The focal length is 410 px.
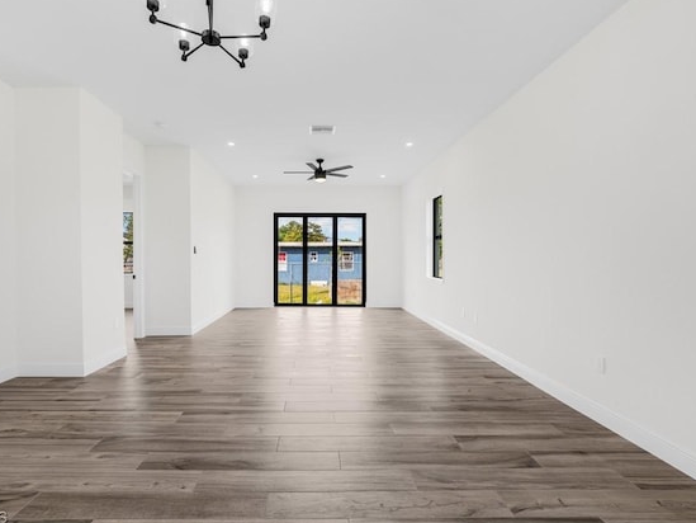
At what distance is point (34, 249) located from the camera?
12.2ft

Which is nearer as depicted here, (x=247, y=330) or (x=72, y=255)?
(x=72, y=255)

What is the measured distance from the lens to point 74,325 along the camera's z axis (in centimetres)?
378

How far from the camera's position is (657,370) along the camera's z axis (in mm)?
2408

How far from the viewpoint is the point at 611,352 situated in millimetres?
2767

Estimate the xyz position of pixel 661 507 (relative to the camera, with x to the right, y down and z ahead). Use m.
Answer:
(1.41, 1.11, 1.92)

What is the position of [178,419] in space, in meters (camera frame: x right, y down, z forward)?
(-1.19, 1.10, 2.77)

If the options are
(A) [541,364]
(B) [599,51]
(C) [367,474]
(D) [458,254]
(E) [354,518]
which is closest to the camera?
(E) [354,518]

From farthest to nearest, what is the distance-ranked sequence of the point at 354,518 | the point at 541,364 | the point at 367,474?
the point at 541,364, the point at 367,474, the point at 354,518

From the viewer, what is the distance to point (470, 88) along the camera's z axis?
3.94 meters

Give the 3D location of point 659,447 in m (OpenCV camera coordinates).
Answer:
(1.74, 1.04, 2.38)

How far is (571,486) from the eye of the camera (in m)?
2.05

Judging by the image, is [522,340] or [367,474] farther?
[522,340]

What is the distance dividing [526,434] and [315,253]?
7.29 m

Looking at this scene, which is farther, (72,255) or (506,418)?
(72,255)

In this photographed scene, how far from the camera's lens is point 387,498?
191 cm

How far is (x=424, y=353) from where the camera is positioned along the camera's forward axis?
4.92 meters

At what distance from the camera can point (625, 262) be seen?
8.67ft

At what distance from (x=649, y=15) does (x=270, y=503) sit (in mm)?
3368

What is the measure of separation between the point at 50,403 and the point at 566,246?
13.8ft

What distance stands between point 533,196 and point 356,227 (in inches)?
237

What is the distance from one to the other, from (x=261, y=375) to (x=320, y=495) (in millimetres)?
2088

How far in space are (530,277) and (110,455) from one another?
350 centimetres
